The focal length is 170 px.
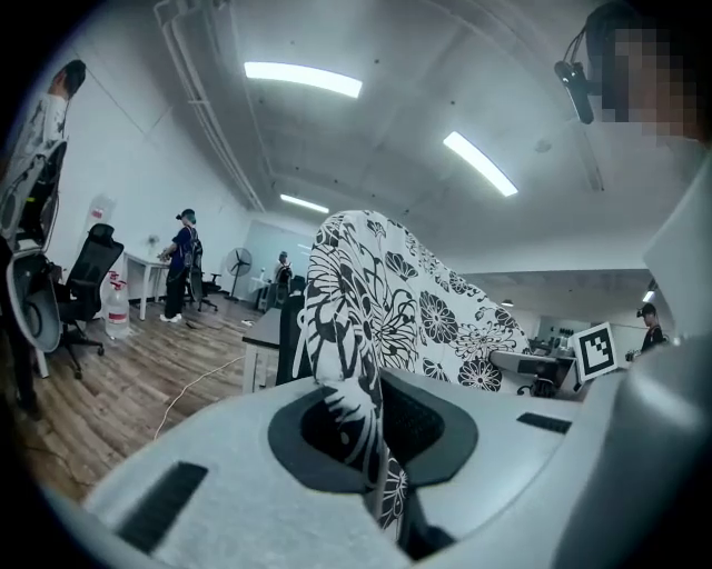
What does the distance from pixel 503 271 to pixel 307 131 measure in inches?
161.50

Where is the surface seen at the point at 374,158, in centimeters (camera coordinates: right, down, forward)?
(27.6, -220.1, 252.2)

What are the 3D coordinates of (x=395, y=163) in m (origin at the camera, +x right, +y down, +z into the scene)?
(0.646, -2.111, 2.537)

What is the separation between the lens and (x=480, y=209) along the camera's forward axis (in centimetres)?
289.2

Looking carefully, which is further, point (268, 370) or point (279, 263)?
point (279, 263)

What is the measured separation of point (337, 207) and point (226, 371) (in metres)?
4.257

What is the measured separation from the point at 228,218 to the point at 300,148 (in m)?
2.071

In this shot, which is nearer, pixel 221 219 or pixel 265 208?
pixel 221 219

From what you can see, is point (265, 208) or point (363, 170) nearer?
point (363, 170)

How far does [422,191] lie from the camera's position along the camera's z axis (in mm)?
3059

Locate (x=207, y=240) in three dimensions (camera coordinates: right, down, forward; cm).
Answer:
(-283.0, -82.2, 247.4)

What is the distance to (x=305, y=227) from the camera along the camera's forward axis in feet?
13.615

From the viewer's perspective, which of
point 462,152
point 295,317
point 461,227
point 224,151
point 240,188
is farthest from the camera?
point 461,227

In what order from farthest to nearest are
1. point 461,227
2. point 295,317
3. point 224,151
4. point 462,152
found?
point 461,227 > point 224,151 > point 462,152 > point 295,317

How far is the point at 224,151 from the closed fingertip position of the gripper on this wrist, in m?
3.212

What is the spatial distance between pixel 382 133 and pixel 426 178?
1.162 metres

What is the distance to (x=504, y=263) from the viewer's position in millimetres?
2434

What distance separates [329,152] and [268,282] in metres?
2.883

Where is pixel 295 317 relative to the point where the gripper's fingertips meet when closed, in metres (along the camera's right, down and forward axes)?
(-0.248, 0.073, 0.500)

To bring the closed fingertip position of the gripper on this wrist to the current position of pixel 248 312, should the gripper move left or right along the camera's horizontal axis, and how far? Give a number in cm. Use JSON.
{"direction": "left", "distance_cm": 212.9}

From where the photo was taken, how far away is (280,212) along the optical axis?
13.028ft

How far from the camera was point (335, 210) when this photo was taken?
4457mm

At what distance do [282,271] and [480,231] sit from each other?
4.144 m

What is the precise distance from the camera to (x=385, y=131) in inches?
75.67

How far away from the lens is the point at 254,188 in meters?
3.146

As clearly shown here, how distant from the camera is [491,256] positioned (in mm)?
2703

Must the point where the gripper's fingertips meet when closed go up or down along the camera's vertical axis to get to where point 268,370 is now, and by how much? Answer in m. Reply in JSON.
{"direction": "down", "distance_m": 0.806}
